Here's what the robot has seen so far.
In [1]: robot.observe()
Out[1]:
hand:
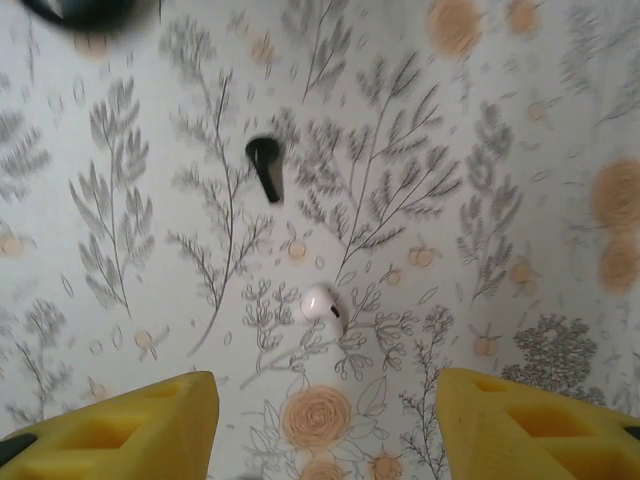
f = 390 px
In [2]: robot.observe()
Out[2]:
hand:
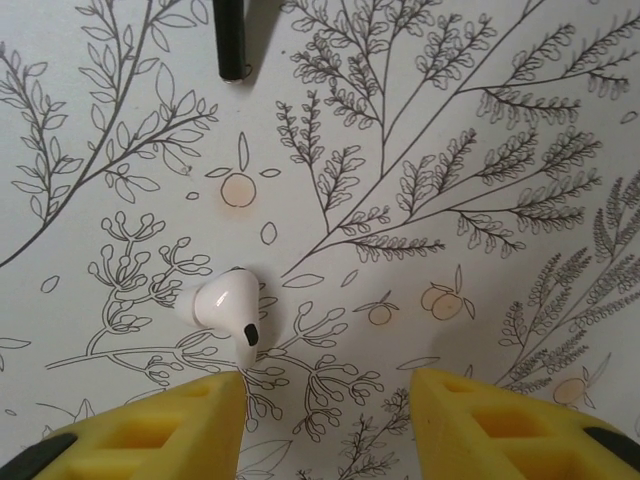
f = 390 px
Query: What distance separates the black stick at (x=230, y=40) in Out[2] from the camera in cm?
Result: 8.0 cm
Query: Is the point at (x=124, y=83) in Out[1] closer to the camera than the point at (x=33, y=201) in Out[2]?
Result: no
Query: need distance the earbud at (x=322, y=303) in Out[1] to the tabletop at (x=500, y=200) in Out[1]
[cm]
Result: 11.3 cm
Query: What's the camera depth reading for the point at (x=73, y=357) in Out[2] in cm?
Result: 11.5 cm
